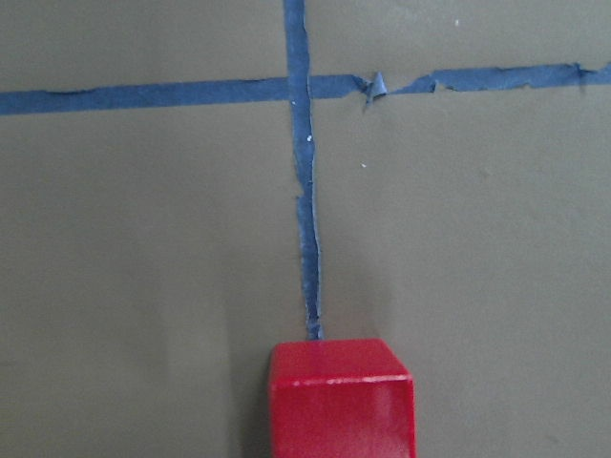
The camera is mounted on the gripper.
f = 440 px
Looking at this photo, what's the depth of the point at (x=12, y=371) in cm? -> I'd estimate 19.8 centimeters.
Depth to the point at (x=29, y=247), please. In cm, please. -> Somewhere near 19.7 centimeters.
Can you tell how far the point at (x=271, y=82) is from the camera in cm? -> Maybe 19.8 centimeters.
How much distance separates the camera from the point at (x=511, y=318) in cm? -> It's roughly 20.3 centimeters from the lens.
